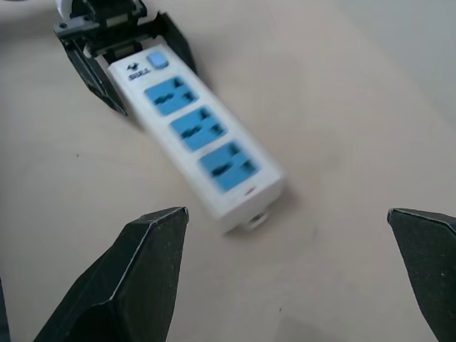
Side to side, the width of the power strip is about 0.06 metres.
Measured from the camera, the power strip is 0.23 metres away.
